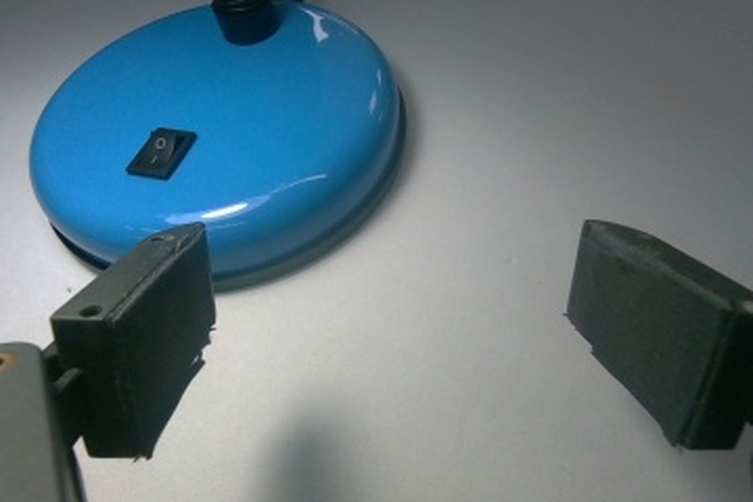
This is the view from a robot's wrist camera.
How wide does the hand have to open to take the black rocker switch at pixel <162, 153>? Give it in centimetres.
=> 1.9 centimetres.
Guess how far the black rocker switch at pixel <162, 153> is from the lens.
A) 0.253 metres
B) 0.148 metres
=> B) 0.148 metres
